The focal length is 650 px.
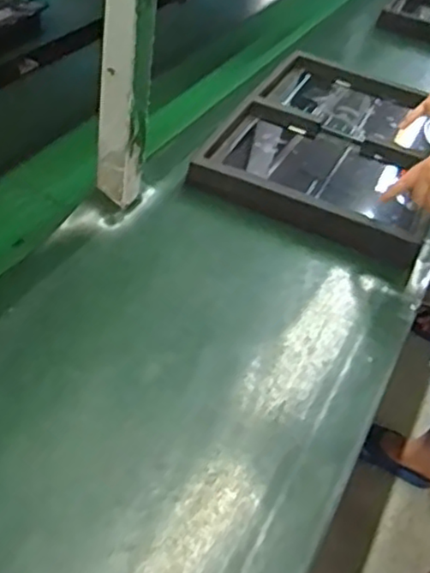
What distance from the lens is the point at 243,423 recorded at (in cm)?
59.1

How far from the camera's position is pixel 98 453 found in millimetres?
547

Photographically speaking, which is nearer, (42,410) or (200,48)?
(42,410)

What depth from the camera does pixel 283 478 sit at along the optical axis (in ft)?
1.85

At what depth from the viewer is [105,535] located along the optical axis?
49.2cm

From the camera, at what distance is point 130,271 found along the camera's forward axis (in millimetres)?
708

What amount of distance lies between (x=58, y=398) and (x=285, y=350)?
0.747 feet

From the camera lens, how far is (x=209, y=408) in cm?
59.4

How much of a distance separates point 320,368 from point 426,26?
951 millimetres

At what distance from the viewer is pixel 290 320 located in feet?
2.27

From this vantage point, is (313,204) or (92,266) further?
(313,204)

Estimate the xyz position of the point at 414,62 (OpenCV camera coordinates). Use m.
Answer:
(0.398, -0.453, 1.357)

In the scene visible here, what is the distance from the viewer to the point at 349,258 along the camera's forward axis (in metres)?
0.79

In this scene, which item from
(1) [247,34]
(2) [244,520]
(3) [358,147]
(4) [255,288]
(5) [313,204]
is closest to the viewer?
(2) [244,520]

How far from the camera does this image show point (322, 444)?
597 mm

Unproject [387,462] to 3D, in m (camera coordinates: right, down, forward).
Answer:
(0.384, 0.395, 1.528)

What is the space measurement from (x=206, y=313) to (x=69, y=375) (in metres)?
0.16

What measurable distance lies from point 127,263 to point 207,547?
32.1cm

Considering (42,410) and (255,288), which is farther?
(255,288)

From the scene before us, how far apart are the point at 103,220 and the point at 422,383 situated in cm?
118.5

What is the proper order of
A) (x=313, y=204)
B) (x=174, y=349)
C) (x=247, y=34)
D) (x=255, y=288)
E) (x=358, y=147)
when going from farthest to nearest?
(x=247, y=34)
(x=358, y=147)
(x=313, y=204)
(x=255, y=288)
(x=174, y=349)

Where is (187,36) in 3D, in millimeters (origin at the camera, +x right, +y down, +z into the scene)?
(-56, -486, 1254)

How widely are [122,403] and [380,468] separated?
109.1 centimetres
